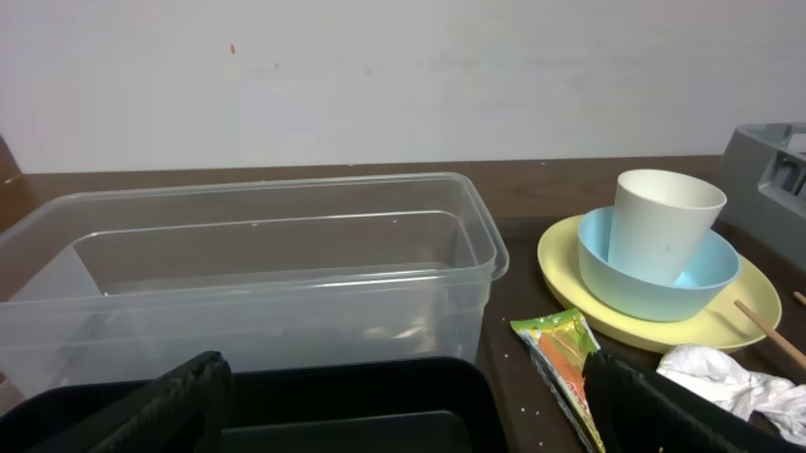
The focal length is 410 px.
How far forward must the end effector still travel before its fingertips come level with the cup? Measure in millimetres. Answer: Approx. 205 millimetres
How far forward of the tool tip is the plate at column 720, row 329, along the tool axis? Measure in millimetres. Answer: Approx. 172 millimetres
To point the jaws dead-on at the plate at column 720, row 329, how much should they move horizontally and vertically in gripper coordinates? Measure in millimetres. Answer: 239 millimetres to the right / 132 millimetres down
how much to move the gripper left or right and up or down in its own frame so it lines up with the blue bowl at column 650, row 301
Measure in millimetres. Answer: 182 millimetres to the right / 110 millimetres down
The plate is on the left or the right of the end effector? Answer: Right
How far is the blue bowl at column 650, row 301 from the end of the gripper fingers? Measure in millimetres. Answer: Approx. 277 millimetres
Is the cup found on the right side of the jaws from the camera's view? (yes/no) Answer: Yes
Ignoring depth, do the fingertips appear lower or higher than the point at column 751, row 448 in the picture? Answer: Higher
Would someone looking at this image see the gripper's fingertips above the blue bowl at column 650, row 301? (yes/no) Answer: No
